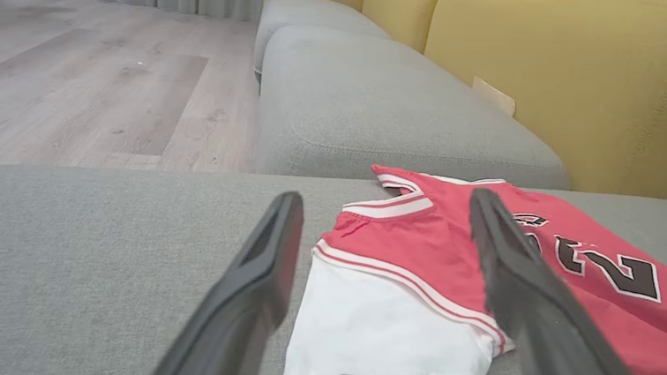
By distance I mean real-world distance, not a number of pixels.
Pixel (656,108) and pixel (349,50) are 78.8 cm apart.
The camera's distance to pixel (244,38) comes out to 291.9 cm.
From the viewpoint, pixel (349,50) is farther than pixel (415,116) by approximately 43.5 cm.
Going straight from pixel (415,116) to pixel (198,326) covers 74.5 cm.
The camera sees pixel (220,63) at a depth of 228.8 cm.
